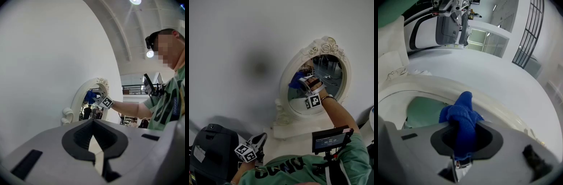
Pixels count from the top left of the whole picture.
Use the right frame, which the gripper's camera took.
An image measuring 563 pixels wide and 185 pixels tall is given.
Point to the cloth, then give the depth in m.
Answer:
[461,112], 0.086 m

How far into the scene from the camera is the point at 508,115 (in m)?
0.109

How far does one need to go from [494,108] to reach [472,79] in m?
0.168

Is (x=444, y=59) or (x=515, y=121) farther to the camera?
(x=444, y=59)

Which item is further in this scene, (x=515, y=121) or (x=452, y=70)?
(x=452, y=70)

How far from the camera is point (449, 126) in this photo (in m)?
0.071

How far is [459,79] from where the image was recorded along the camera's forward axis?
0.228 meters

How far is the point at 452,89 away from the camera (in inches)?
5.07

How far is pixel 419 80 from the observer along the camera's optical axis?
0.404 ft

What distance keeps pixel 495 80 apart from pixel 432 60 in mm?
506

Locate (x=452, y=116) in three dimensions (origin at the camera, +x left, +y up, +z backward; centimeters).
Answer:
(2.9, -4.0, -8.3)

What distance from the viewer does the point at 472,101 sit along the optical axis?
121 mm

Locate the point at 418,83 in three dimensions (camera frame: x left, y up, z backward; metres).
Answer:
(0.149, 0.027, -0.120)

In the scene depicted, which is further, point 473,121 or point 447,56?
point 447,56

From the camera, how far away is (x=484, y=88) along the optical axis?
216mm

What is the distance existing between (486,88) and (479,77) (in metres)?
0.085

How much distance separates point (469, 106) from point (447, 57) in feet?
1.765

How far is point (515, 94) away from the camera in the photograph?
0.785 ft
